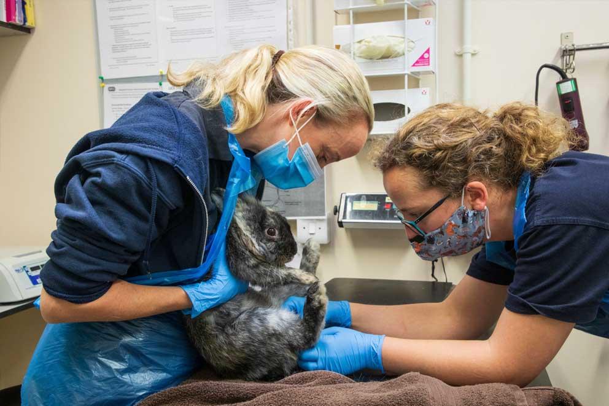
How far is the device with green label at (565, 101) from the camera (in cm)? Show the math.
Edges: (552, 64), (570, 148)
Actual span: about 34.7 cm
Span in pixels = sqrt((570 - 552)^2 + (148 - 64)^2) = 86 px
Focal length: about 460 px
Depth = focal length * actual span / span in pixels = 460 * 34.7 / 86 = 185.6 cm
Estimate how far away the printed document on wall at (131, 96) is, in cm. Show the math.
Edges: (102, 125), (162, 85)
Actual span: about 38.5 cm
Span in pixels = sqrt((162 - 102)^2 + (125 - 85)^2) = 72 px
Depth = focal length * actual span / span in pixels = 460 * 38.5 / 72 = 246.0 cm
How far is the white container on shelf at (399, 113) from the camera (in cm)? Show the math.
Edges: (373, 103), (431, 103)
Actual span: about 26.3 cm
Span in pixels = 431 - 373 = 58 px
Depth = focal length * actual span / span in pixels = 460 * 26.3 / 58 = 208.6 cm
